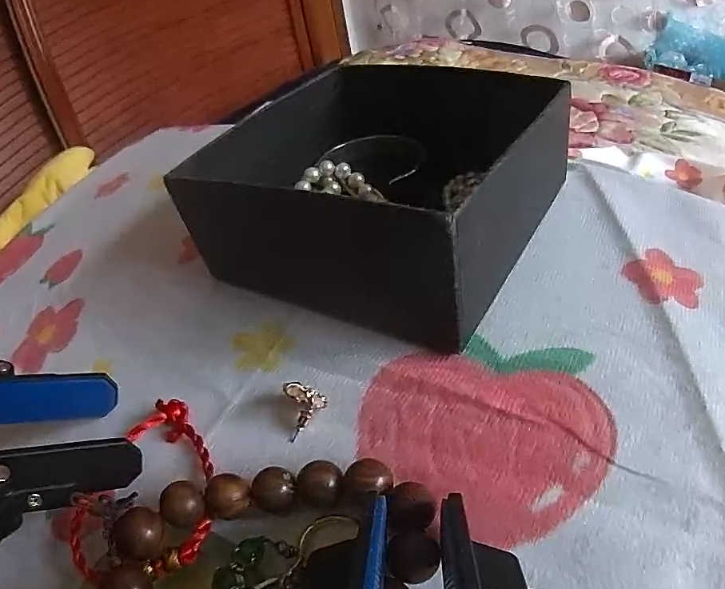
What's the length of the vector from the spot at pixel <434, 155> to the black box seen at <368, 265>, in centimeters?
about 11.9 cm
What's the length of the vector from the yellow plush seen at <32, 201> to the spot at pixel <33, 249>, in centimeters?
about 30.0 cm
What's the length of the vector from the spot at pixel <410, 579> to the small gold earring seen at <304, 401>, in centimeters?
about 6.5 cm
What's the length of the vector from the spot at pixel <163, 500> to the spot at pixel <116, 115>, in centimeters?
about 94.8 cm
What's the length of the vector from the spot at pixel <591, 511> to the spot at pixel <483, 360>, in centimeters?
about 6.2 cm
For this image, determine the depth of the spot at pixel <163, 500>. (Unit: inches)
about 4.7 in
